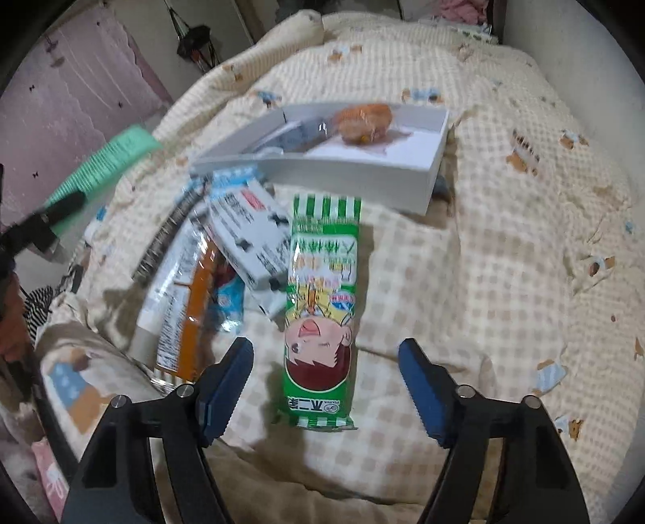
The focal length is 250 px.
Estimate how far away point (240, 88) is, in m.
0.492
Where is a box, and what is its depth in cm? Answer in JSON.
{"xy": [363, 177], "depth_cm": 16.9}
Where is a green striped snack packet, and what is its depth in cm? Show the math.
Pixel: (323, 306)
Opposite edges: (282, 312), (355, 314)
Size in the image = sqrt((355 - 282)^2 + (314 - 312)^2) = 73 px
True size: about 3.9 cm
Distance from the camera = focal length * true size / size in the image = 250 * 3.9 / 73 = 13.4 cm
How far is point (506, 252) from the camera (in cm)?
17.2
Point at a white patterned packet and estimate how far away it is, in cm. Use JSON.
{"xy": [250, 238], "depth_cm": 14.7}
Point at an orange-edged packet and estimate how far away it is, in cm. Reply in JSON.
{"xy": [186, 306], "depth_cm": 14.6}
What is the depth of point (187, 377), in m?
0.134
